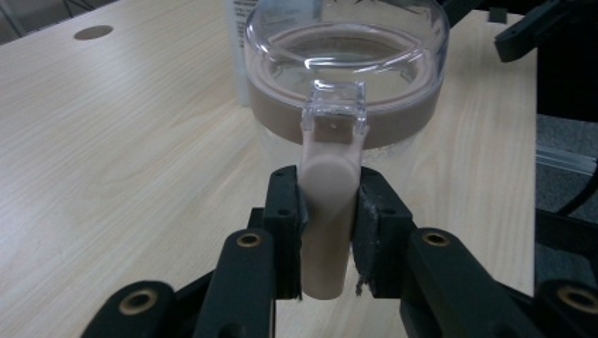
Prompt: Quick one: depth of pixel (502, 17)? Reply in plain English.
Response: Close to 14.6 inches.

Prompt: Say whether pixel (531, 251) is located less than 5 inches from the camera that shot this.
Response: No

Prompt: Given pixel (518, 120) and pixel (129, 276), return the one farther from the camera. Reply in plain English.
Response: I'd go with pixel (518, 120).

